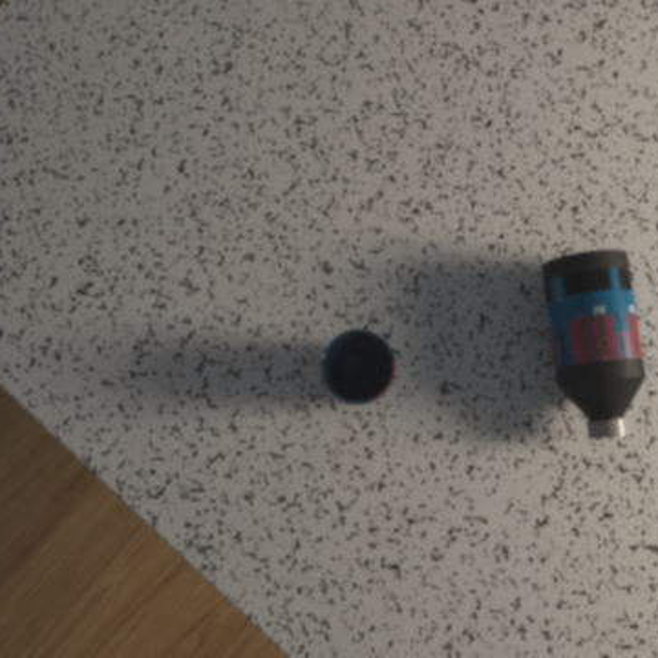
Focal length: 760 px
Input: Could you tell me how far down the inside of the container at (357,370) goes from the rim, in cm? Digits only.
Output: 6.0
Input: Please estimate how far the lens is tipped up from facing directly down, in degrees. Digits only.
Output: 9
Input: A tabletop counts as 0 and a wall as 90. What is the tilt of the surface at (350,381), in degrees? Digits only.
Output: 0
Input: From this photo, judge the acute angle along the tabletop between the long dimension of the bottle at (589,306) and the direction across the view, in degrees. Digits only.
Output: 85
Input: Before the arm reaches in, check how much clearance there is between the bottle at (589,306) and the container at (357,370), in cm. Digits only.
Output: 12.7
